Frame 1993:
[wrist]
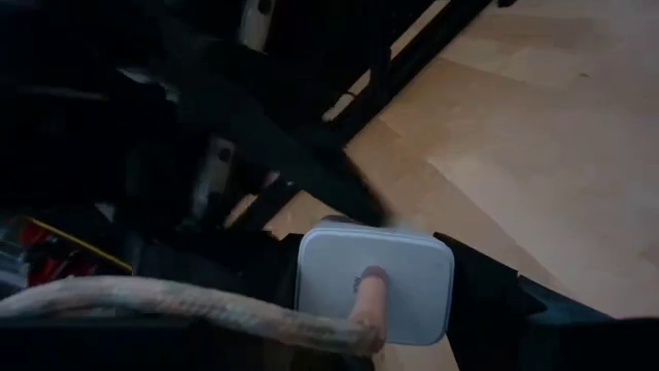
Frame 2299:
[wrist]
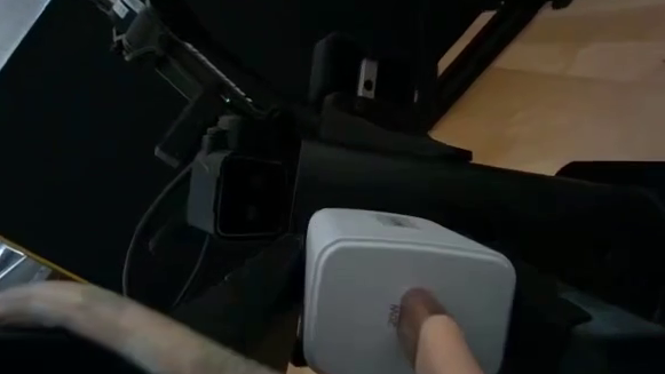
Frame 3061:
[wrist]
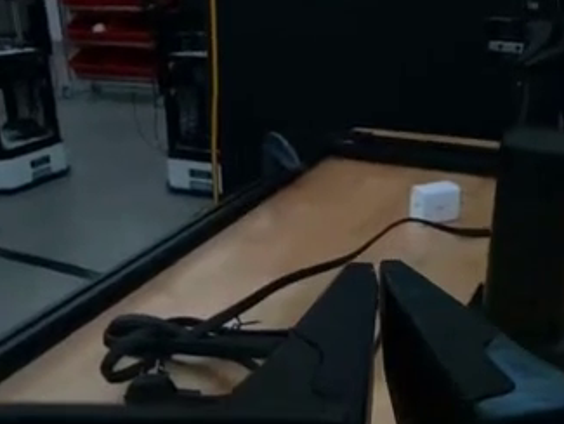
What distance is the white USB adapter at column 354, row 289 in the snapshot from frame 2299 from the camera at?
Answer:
0.072 meters
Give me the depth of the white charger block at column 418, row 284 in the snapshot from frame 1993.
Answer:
0.083 meters
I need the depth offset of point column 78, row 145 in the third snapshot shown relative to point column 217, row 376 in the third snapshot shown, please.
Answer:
3.770 meters
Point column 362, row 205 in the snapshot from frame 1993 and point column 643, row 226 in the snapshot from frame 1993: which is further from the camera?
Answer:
Point column 643, row 226 in the snapshot from frame 1993
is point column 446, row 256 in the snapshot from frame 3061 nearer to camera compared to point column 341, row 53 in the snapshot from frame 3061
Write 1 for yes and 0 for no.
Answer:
1
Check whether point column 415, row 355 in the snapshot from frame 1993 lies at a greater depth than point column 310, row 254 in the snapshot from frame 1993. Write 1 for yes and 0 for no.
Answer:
1
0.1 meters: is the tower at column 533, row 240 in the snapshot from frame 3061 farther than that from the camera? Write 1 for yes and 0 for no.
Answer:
1
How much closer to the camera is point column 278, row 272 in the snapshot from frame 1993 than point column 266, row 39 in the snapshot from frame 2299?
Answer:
0.762 meters
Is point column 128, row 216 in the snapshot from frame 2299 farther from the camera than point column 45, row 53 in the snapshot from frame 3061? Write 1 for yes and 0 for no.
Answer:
0
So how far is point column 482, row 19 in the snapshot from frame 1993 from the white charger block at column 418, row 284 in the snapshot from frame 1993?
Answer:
0.563 meters
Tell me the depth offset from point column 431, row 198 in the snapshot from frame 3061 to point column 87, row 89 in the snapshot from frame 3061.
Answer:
4.647 meters
